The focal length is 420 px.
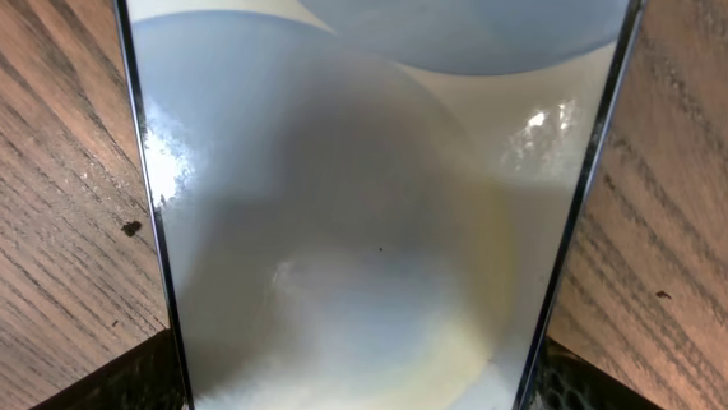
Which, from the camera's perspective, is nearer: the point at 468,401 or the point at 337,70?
the point at 337,70

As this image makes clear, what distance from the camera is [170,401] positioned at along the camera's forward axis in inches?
3.38

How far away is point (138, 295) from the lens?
91mm

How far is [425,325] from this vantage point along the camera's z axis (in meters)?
0.082

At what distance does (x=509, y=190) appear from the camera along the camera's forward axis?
0.236ft

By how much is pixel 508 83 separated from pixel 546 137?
0.038 ft

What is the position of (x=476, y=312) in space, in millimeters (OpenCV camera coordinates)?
(22, 21, 81)

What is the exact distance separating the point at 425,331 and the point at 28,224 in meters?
0.084

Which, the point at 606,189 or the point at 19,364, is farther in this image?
the point at 19,364

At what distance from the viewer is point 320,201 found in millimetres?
73

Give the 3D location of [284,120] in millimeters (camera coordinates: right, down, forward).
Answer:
(-13, -14, 68)

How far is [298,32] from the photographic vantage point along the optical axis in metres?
0.063

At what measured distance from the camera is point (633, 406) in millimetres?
62

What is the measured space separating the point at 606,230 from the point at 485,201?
0.099 feet

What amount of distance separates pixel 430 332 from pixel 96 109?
7.6cm

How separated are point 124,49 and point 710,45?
97mm

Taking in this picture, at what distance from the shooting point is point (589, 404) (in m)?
0.070

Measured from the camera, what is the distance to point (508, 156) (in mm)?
70

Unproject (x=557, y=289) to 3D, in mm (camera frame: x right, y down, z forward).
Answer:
(39, 17, 83)

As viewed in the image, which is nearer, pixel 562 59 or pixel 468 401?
pixel 562 59
